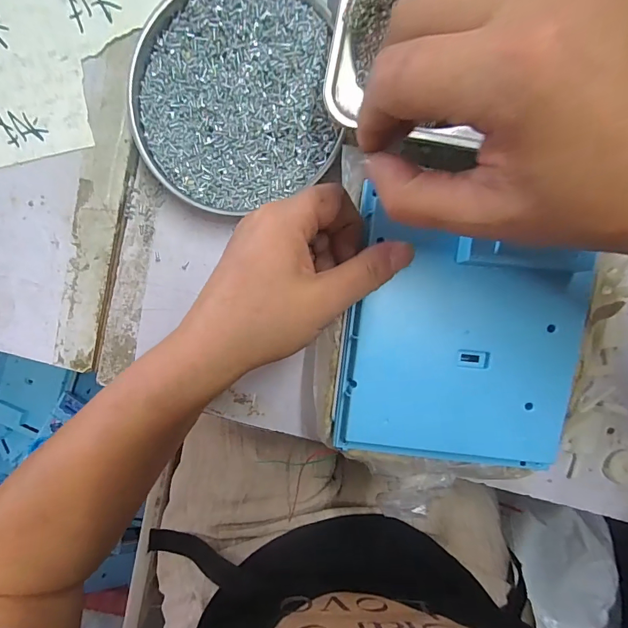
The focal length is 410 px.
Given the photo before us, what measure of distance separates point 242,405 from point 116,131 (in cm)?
20.7

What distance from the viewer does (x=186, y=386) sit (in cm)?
19.4

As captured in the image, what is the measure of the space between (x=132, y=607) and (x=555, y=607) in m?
0.654

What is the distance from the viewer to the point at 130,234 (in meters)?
0.286

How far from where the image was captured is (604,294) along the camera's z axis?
0.997ft

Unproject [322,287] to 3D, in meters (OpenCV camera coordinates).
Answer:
(0.002, -0.012, 0.207)

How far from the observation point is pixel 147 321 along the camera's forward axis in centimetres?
28.9

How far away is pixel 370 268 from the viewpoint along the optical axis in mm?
216

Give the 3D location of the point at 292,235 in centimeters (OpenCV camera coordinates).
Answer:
(-1.3, -3.7, 20.7)

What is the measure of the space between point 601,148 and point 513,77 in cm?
3.1

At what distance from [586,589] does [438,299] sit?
2.158ft

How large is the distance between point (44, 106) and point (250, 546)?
1.265 feet

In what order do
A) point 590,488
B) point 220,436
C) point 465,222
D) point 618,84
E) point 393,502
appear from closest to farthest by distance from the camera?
1. point 618,84
2. point 465,222
3. point 393,502
4. point 590,488
5. point 220,436

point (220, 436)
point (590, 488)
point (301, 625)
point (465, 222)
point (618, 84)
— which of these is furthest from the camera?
point (220, 436)

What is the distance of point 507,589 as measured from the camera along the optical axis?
0.378 metres

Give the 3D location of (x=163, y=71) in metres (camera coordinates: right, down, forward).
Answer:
(-0.099, -0.153, 0.269)

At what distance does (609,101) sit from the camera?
0.126 meters

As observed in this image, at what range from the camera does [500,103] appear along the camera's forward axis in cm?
13.0

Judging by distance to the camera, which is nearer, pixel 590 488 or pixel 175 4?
pixel 175 4

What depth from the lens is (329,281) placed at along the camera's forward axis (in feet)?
0.686

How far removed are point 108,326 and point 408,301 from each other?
0.210 metres

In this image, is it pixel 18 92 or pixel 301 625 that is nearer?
pixel 301 625

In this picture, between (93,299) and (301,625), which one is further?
(93,299)
